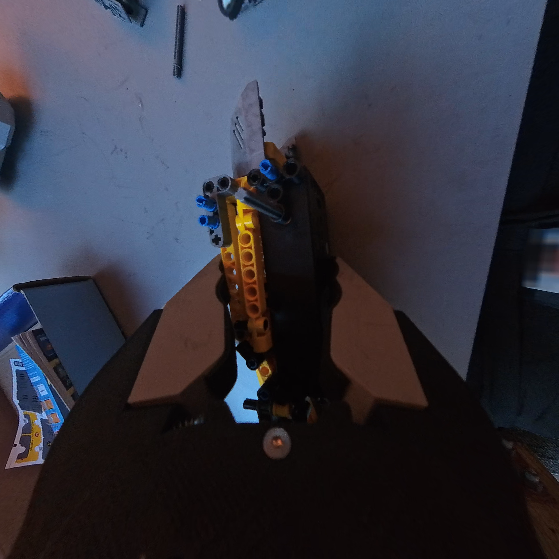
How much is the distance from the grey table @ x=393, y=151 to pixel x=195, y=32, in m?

0.162m.

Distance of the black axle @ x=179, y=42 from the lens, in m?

0.166m.

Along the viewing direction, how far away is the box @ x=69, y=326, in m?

0.191m.

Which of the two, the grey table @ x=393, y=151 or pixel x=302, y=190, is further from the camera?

The grey table @ x=393, y=151.

